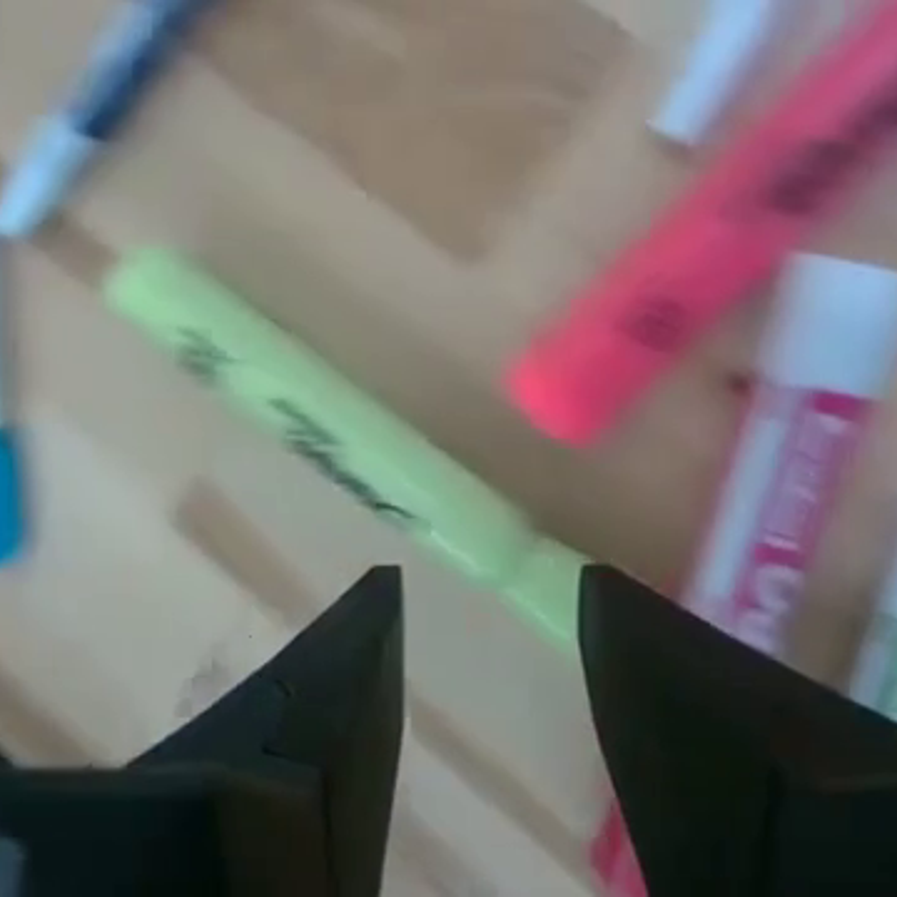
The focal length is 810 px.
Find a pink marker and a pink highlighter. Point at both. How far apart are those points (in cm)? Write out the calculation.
Pink marker: pixel (845, 307), depth ~ 11.4 cm
Pink highlighter: pixel (773, 188), depth ~ 11.5 cm
Offset in the image plane ~ 2.0 cm
Depth offset = 11.5 - 11.4 = 0.1 cm
Total distance = sqrt(offset in the image plane**2 + depth offset**2) = sqrt(2.0**2 + 0.1**2) = 2.0 cm
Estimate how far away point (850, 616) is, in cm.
13.9
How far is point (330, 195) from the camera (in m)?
0.15
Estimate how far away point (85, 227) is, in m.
0.18
